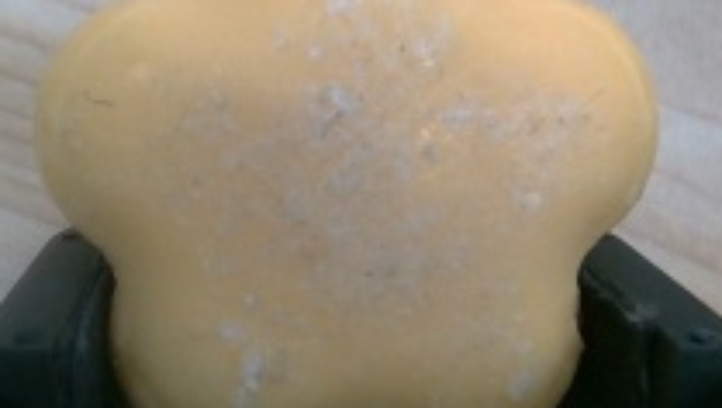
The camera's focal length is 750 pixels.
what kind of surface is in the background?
it's a pale surface with a wood-like grain.
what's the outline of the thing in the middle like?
it has smooth, rounded lobes, a bit like a flower.
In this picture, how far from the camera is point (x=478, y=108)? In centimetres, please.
6.8 centimetres
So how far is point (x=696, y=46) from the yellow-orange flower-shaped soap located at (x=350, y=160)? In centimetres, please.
9.1 centimetres
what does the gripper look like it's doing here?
it seems to be grasping or lining up on the object between its two fingers.
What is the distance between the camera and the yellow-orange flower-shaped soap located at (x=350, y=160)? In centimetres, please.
6.6 centimetres
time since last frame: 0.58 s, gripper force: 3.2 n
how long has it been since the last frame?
it's been 0.58 s since the last frame.
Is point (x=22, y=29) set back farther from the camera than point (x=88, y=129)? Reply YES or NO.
YES
